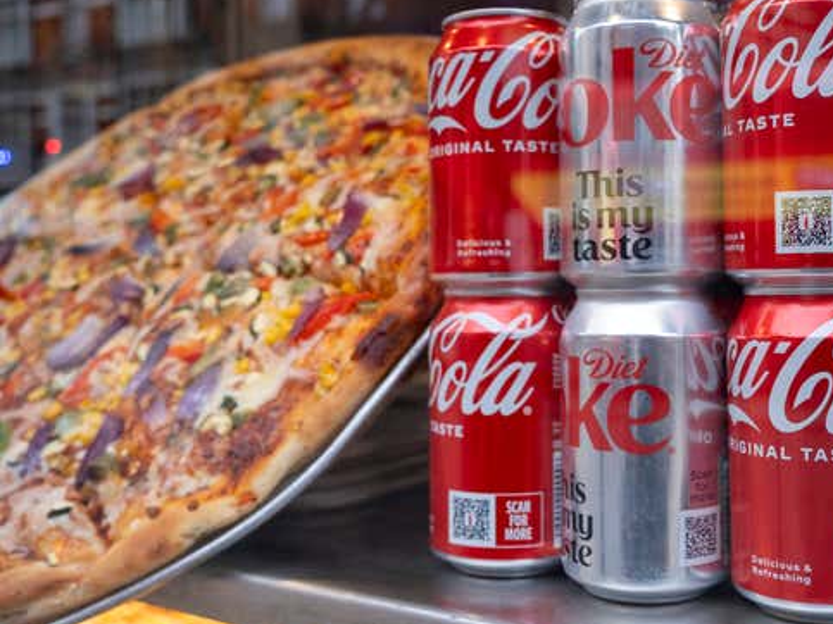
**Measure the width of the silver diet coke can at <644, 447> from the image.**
5.7cm

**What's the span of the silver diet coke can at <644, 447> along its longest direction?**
11.3cm

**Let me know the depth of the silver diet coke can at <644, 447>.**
54.5cm

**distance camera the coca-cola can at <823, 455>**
52.3cm

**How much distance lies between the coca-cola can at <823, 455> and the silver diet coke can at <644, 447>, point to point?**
6.4cm

